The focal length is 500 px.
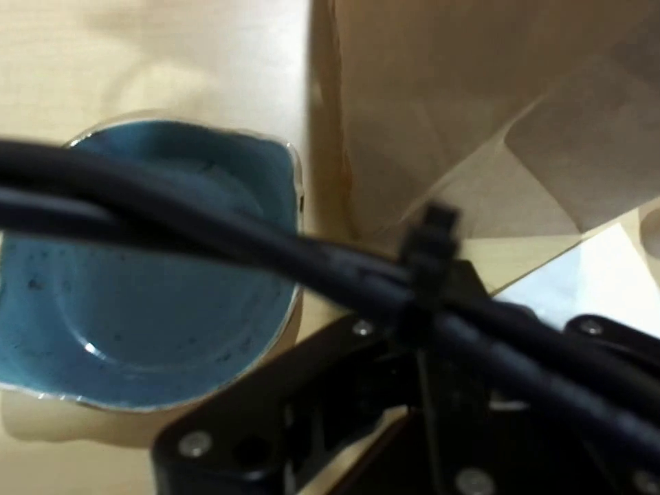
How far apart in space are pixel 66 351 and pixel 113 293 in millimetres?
44

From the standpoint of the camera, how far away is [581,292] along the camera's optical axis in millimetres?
365

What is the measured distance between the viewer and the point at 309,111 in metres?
0.38

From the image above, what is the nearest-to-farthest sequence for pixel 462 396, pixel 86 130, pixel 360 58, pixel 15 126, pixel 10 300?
1. pixel 462 396
2. pixel 360 58
3. pixel 10 300
4. pixel 86 130
5. pixel 15 126

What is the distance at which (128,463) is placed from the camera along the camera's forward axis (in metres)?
0.33

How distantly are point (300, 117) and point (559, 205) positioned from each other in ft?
0.65

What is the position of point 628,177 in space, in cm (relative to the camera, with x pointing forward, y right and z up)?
(27.1, 16.5, 3.9)

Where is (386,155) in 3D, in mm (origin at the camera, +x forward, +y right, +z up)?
(258, 29, 47)

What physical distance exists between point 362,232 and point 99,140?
0.18 m

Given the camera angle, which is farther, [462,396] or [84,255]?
[84,255]

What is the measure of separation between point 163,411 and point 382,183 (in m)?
0.20

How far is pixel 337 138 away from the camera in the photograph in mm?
380

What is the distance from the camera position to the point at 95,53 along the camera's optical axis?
38.1 cm

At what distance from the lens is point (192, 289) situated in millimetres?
344

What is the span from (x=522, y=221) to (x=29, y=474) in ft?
1.19

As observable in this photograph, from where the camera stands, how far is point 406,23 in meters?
0.20

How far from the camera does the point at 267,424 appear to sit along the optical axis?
0.296 feet

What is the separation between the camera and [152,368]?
0.33 m

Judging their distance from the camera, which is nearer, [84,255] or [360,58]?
[360,58]

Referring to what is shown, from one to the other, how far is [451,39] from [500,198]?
178 millimetres

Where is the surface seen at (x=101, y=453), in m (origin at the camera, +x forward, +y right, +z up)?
(0.326, -0.144, -0.130)

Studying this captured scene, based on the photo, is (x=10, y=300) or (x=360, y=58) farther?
(x=10, y=300)

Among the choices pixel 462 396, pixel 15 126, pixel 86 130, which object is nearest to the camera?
pixel 462 396
